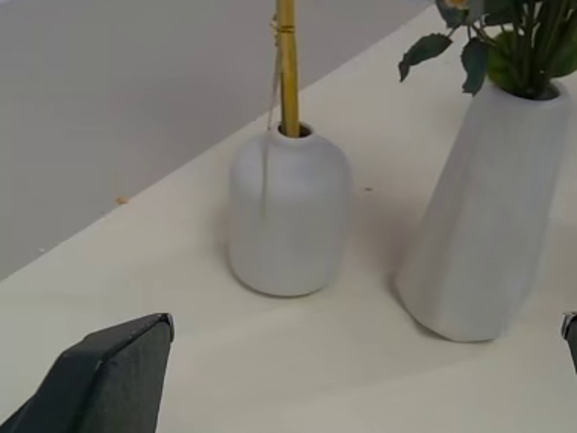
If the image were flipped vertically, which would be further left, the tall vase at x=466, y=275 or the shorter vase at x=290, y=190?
the shorter vase
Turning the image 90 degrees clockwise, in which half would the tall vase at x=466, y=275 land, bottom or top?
bottom
